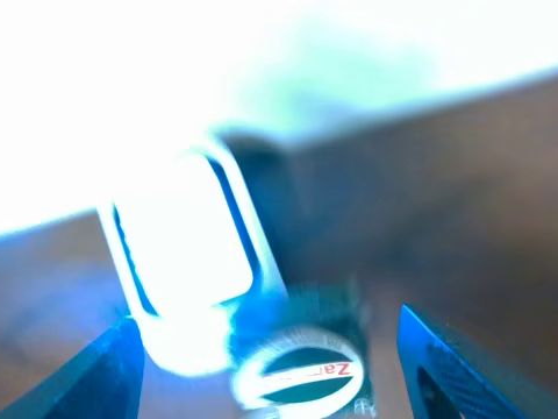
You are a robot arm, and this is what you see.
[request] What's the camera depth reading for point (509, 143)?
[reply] approx. 27.2 centimetres
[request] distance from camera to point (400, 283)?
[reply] approx. 25.1 centimetres
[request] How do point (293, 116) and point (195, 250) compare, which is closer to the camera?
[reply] point (195, 250)
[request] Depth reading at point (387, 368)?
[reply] approx. 23.3 centimetres
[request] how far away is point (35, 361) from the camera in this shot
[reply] approx. 28.6 centimetres
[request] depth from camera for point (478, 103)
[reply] approx. 29.0 centimetres
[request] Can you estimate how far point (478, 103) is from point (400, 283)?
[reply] approx. 15.2 centimetres
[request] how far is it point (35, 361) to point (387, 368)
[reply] approx. 26.5 centimetres
